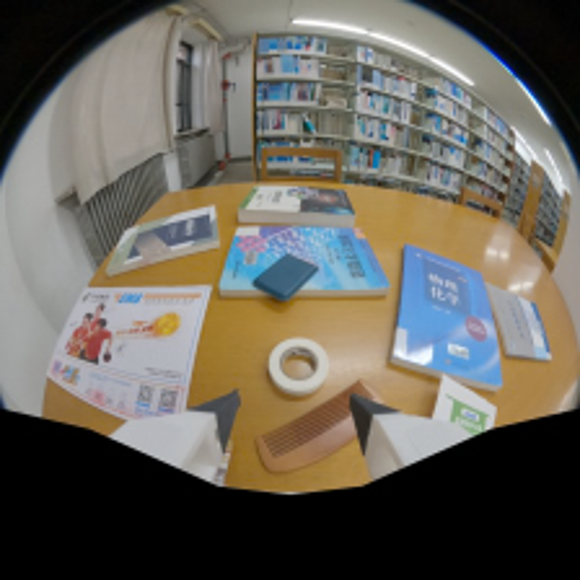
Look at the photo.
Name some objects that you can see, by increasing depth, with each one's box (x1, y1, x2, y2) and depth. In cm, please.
- brown wooden comb: [256, 381, 381, 471], 19.1 cm
- white flyer: [47, 285, 212, 419], 24.2 cm
- white tape roll: [269, 337, 329, 396], 25.2 cm
- blue book: [391, 243, 502, 391], 27.9 cm
- dark blue small box: [254, 254, 318, 300], 32.7 cm
- blue book: [220, 225, 388, 298], 36.5 cm
- white book: [238, 186, 355, 228], 46.8 cm
- wooden chair: [259, 148, 342, 181], 89.2 cm
- radiator: [75, 135, 215, 267], 110.9 cm

